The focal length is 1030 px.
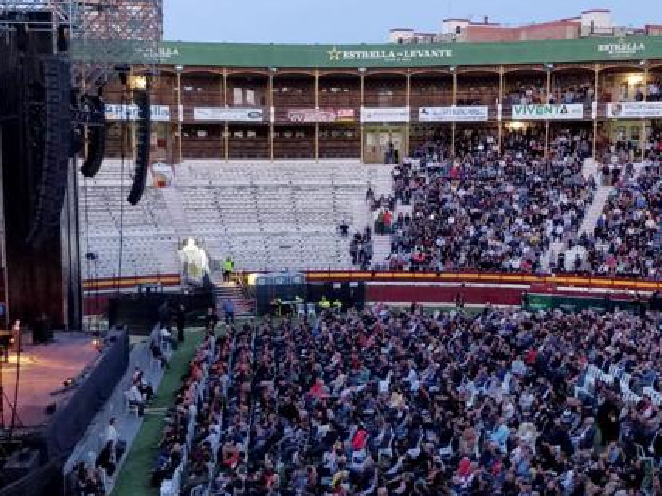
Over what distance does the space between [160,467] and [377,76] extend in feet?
132

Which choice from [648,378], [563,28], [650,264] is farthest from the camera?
[563,28]

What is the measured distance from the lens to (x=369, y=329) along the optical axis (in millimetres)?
26314

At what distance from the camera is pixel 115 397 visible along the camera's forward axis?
23336mm

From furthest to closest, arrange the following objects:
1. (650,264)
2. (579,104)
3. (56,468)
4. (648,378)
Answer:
(579,104)
(650,264)
(648,378)
(56,468)

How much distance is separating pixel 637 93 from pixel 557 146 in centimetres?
476

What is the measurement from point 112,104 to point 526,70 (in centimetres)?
2059

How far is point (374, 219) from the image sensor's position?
45.4m

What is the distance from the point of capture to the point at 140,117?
84.6ft

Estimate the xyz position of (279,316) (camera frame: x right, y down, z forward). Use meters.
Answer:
(-1.71, 2.31, 34.59)

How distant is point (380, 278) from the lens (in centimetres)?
3916

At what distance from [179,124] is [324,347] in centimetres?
3034

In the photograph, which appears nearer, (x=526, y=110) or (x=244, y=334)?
(x=244, y=334)

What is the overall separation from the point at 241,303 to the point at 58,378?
1406 cm

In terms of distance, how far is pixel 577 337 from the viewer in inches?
982

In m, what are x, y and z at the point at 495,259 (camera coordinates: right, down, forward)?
(6.49, 0.46, 40.47)

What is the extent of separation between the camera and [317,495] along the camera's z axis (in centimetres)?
1487

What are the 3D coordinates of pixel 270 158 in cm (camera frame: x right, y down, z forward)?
(-307, -454, 5272)

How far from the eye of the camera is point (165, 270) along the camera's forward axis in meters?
41.4

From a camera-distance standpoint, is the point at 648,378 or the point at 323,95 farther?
the point at 323,95

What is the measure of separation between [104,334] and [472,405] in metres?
12.6

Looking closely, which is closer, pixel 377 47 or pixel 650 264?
pixel 650 264

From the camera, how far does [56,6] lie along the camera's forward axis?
22.7 metres
